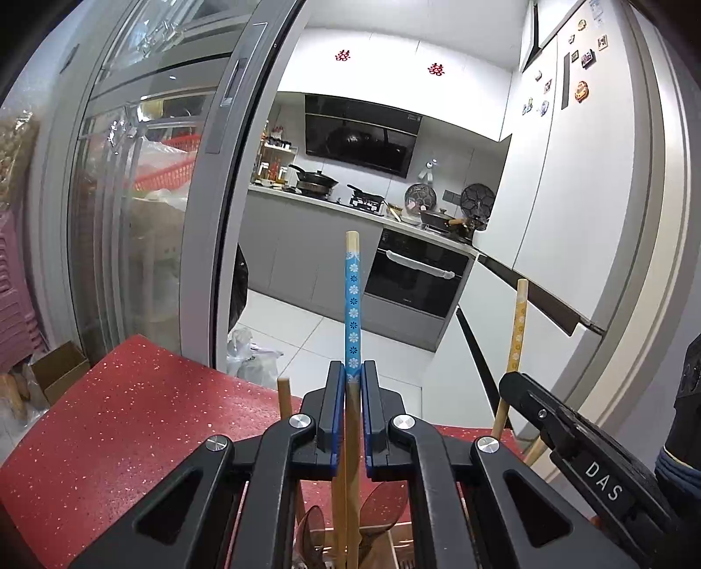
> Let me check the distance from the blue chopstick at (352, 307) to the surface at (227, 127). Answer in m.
Around 0.323 metres.
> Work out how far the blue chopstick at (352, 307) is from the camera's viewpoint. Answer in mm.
Around 136 millimetres.
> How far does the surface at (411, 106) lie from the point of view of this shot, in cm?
Around 149.2 centimetres.
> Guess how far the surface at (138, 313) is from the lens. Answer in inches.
Around 19.7 inches.
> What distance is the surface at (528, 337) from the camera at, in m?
Around 0.560 metres.
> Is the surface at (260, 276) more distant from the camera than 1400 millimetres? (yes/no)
Yes.
